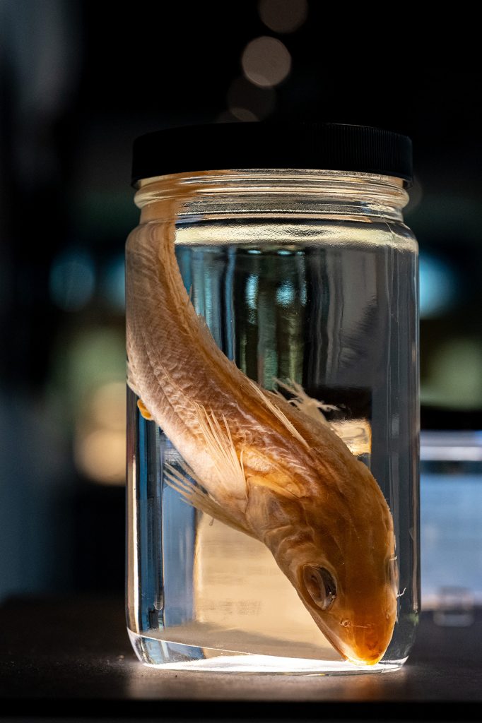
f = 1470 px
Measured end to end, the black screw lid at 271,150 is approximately 8.6 cm.
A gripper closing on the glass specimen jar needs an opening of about 9.0 cm.
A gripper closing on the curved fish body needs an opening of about 4.7 cm.
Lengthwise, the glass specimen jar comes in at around 17.2 cm.
